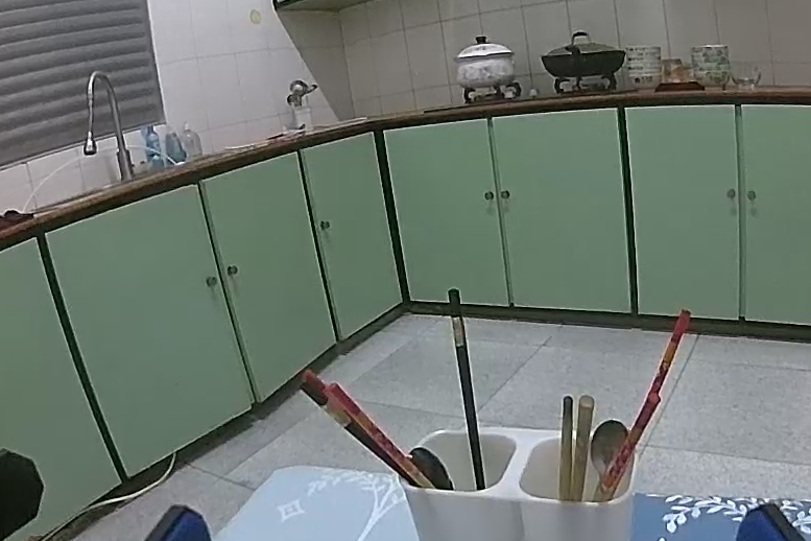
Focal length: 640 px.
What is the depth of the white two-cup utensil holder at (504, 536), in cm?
41.9
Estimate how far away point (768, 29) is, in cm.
196.9
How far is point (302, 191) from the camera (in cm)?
200.5
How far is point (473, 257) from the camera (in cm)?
235.6
